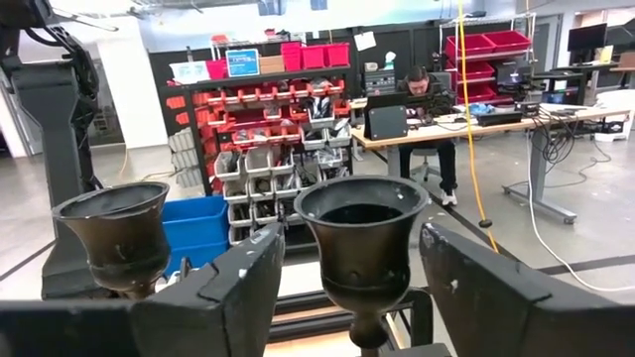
Estimate the camera's range to the spot at pixel (315, 297). I need it in m. Reply in plain English.
The spot at pixel (315, 297) has a depth from the camera of 0.49 metres.
Where along the depth axis is the spot at pixel (534, 30), counting from the camera, in m? Reply in plain English.
The camera is separated from the spot at pixel (534, 30) by 4.74 metres.
Which of the spot at pixel (379, 38) and the spot at pixel (67, 282) is at the greater distance from the camera? Reply in plain English.
Of the spot at pixel (379, 38) and the spot at pixel (67, 282), the more remote from the camera is the spot at pixel (379, 38).
Of the spot at pixel (489, 43) and the spot at pixel (319, 157), which sits deeper in the scene? Reply in plain English.
Checking the spot at pixel (489, 43) against the spot at pixel (319, 157), the farther from the camera turns out to be the spot at pixel (489, 43).
How much distance separates the camera from the spot at pixel (290, 243), in m? Reply in plain English.
The camera sees the spot at pixel (290, 243) at a depth of 2.17 metres.
Distance from the spot at pixel (319, 157) to the spot at pixel (489, 43), in m? Reply in plain English.
distance from the spot at pixel (489, 43) to the spot at pixel (319, 157) is roughly 3.50 metres
